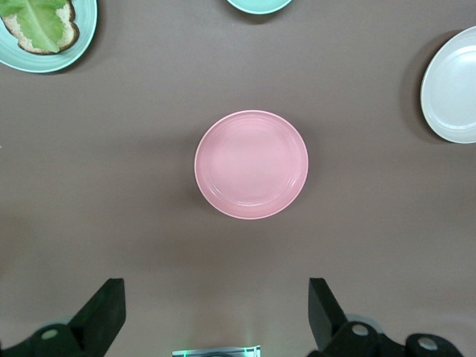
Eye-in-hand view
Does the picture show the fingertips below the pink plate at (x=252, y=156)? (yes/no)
Yes.
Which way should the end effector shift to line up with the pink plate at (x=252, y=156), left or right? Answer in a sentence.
With respect to the fingers, the pink plate at (x=252, y=156) is located on the right.
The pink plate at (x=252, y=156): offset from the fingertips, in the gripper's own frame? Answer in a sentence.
The fingertips will meet the pink plate at (x=252, y=156) after a gripper-frame move of 36 millimetres right, 47 millimetres up and 403 millimetres forward.
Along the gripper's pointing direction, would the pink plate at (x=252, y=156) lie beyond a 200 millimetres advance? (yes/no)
yes
